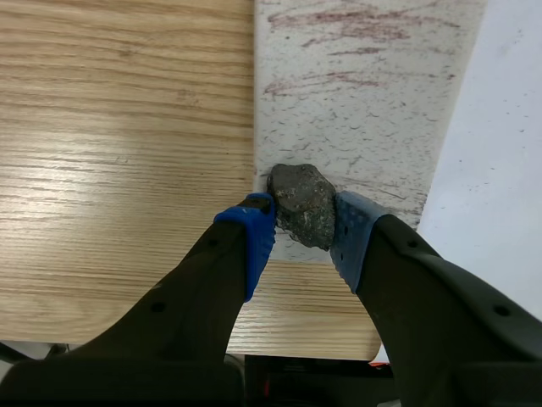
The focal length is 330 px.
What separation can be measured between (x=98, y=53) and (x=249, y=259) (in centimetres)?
8.2

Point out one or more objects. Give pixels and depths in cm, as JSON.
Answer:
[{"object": "streak plate", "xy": [363, 110], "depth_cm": 9.9}, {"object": "mineral", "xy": [301, 199], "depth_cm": 12.0}]

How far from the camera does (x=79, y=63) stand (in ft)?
0.347

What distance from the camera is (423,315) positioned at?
0.087 metres

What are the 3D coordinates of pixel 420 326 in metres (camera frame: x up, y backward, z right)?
(-0.031, -0.089, 0.039)

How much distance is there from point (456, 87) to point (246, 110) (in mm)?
64

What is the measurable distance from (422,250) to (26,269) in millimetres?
166

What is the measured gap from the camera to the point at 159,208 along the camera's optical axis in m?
0.133

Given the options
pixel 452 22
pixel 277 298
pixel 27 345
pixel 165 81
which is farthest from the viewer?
pixel 27 345

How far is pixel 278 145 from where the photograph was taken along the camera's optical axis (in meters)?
0.105

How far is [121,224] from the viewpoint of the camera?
0.137 metres

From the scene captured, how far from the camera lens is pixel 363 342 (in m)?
0.173

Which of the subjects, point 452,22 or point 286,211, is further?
point 286,211

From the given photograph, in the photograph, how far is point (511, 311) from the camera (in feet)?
0.237

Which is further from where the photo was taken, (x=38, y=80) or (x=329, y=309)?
(x=329, y=309)

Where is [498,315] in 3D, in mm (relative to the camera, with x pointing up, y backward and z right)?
(-23, -71, 48)

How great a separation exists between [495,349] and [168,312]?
6.9 cm

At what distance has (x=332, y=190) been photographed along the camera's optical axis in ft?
0.384
